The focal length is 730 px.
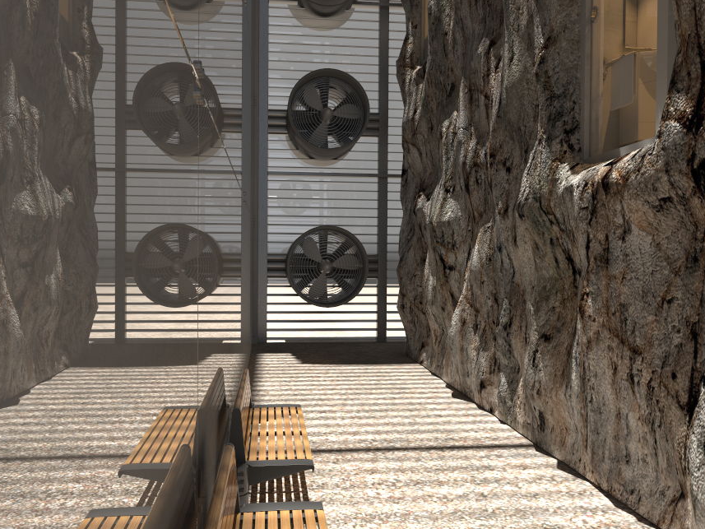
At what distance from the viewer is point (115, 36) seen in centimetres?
150

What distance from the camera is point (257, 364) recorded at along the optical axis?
40.3 ft

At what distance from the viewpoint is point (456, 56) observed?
32.9 ft

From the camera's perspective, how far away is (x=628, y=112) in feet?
20.0

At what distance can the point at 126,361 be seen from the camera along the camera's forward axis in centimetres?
162

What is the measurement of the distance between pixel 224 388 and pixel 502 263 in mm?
3986

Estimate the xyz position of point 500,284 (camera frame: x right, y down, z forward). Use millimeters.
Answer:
(1678, 224, 8242)

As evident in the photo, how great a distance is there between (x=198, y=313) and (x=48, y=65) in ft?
7.57

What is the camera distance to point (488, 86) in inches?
337

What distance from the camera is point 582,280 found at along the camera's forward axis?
592 centimetres

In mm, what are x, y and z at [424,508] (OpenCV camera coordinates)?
(511, 1725, 5123)

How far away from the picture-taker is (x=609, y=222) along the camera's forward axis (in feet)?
17.2

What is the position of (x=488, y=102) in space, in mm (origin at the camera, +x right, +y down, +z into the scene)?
(1587, -1894, 8532)

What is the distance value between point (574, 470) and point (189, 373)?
4.25m

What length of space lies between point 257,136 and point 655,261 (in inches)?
453

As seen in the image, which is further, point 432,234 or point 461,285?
point 432,234

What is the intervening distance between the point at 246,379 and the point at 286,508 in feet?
7.15

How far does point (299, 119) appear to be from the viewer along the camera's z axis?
50.1ft

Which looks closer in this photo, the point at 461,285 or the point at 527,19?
the point at 527,19

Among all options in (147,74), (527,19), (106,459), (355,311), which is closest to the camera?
(106,459)

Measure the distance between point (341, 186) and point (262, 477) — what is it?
11.5 m

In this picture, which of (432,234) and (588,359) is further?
(432,234)

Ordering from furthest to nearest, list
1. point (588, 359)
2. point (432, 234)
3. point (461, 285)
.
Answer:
point (432, 234) > point (461, 285) > point (588, 359)
